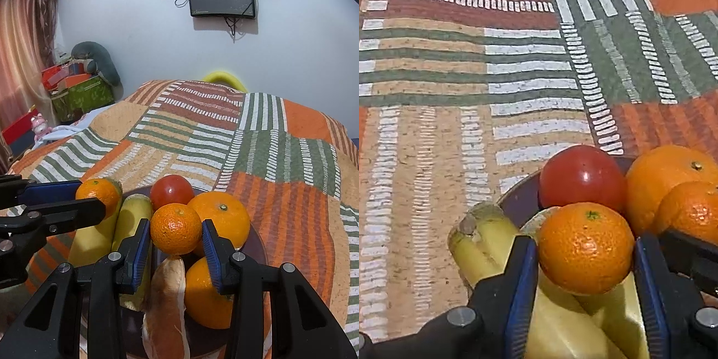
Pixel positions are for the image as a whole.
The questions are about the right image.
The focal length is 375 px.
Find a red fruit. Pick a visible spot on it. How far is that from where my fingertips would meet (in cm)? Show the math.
Where the fingertips would meet: at (587, 249), depth: about 13.1 cm
Red fruit: at (581, 178), depth: about 19.8 cm
Ahead = object depth - fingertip depth = 19.8 - 13.1 = 6.7 cm
Right of the fingertips: about -0.4 cm
Down from the fingertips: about -2.1 cm
Straight-line distance = sqrt(ahead^2 + right^2 + down^2) = sqrt(6.7^2 + (-0.4)^2 + (-2.1)^2) = 7.0 cm
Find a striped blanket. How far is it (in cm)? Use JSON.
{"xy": [404, 100], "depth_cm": 26.2}
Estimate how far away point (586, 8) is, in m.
0.389
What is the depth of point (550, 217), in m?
0.123
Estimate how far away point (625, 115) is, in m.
0.301
